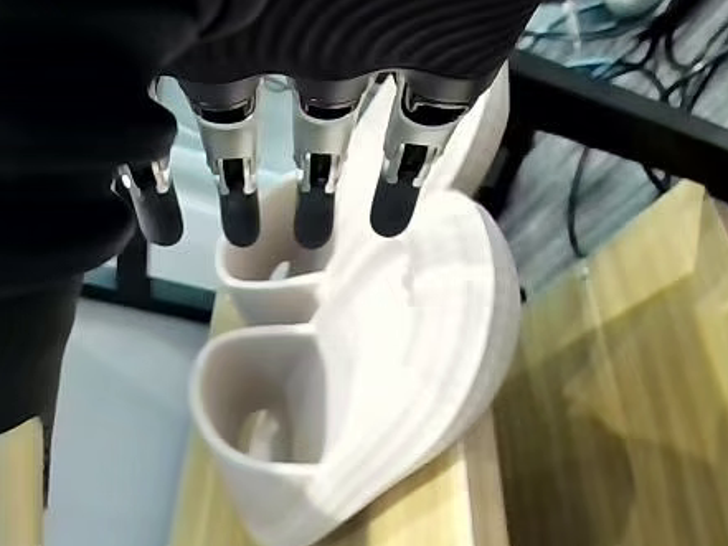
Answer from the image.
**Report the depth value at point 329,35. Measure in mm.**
80 mm.

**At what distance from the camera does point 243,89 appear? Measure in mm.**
118 mm.

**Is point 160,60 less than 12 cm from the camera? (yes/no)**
Yes.

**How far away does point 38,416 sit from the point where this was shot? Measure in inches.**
2.4 in.

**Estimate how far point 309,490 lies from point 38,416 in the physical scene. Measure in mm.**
205 mm.

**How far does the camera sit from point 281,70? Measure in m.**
0.087 m.

